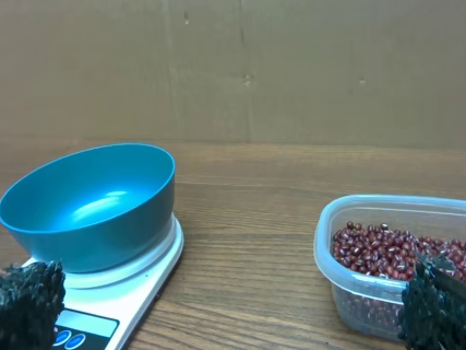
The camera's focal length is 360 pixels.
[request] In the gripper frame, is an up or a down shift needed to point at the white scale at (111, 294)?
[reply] down
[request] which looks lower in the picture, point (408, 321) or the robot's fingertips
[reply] point (408, 321)
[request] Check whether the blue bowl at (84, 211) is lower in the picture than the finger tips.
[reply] no
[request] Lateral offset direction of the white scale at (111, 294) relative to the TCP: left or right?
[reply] left
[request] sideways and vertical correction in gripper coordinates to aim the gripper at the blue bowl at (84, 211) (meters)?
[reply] 0.180 meters left and 0.162 meters down
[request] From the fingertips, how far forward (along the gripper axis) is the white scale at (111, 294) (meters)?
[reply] 0.163 meters
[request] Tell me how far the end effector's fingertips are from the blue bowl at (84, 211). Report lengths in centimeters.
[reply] 36.3 centimeters
